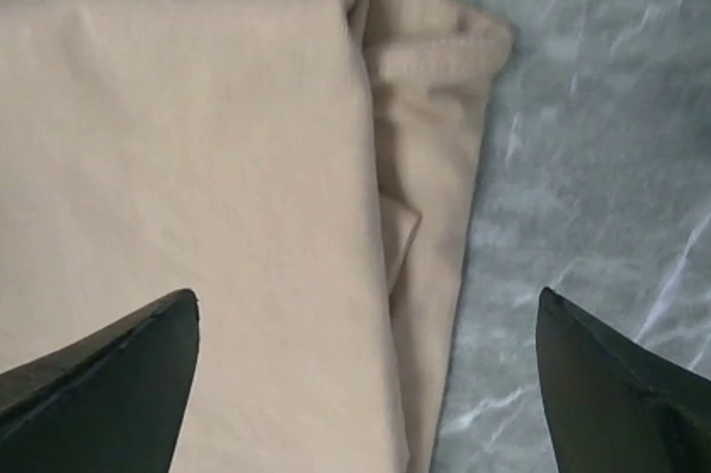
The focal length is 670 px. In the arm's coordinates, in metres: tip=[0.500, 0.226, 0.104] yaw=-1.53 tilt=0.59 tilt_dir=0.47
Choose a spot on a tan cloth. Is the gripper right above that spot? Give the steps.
Tan cloth: pixel (55, 160)
Going straight down, the gripper lands at: (436, 207)
Offset right in the image ≈ -0.134 m
Offset up in the image ≈ 0.010 m
Image right, in the arm's axes = (cos(yaw), sin(yaw)) = (cos(-1.53), sin(-1.53)) = (0.041, -0.999)
Image up, in the arm's axes = (-sin(yaw), cos(yaw)) = (0.999, 0.041)
Move = offset right * image right + offset up * image up = -0.134 * (0.041, -0.999) + 0.010 * (0.999, 0.041) = (0.004, 0.134) m
Target = tip + move = (0.500, 0.226) + (0.004, 0.134) = (0.504, 0.360) m
Distance to move = sqrt(0.004^2 + 0.134^2) = 0.134 m
Lined up (within 0.02 m)? 0.134 >= 0.02, so no
